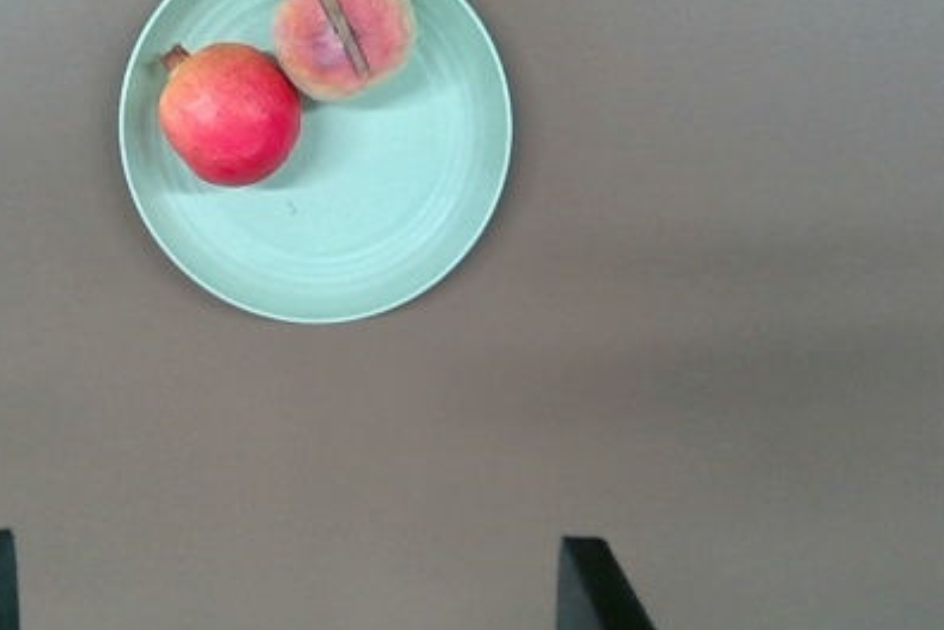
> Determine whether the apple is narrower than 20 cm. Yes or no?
yes
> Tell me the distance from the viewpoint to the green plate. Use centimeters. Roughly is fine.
~56 cm
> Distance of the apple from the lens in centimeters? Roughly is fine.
~48 cm
